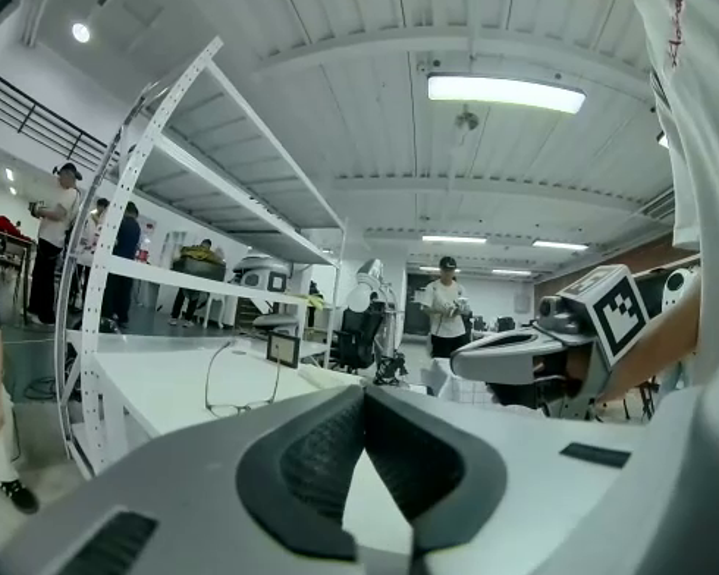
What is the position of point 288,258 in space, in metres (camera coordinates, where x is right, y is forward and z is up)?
(-0.725, 2.180, 0.287)

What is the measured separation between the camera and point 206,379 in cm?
49.3

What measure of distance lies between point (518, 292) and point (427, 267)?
7.832 feet

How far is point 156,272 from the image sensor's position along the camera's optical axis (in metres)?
0.570

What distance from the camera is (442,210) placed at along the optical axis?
12.027 feet

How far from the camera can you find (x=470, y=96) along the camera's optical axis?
1.149 meters

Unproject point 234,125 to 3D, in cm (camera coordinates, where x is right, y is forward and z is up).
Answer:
(-66.9, 90.6, 84.9)

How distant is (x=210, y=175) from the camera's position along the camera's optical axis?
0.715 meters

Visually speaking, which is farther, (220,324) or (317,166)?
(220,324)

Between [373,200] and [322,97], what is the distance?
2052mm

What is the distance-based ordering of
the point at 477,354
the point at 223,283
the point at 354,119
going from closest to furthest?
the point at 477,354 < the point at 223,283 < the point at 354,119

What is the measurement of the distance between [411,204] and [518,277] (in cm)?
346.5

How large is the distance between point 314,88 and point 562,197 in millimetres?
3455

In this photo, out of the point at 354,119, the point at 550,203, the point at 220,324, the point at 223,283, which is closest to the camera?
the point at 223,283

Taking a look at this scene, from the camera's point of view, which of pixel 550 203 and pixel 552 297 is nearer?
pixel 552 297

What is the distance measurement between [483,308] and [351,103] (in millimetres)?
4889

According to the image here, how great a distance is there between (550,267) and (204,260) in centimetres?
640.4

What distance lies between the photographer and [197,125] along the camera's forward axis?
0.883m

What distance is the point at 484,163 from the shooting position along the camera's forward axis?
2304 millimetres

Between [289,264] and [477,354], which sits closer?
[477,354]

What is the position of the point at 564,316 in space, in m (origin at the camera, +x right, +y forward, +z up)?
(0.197, 0.169, -0.031)

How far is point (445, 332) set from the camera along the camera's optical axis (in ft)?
7.114

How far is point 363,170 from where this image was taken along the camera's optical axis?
285.1 cm
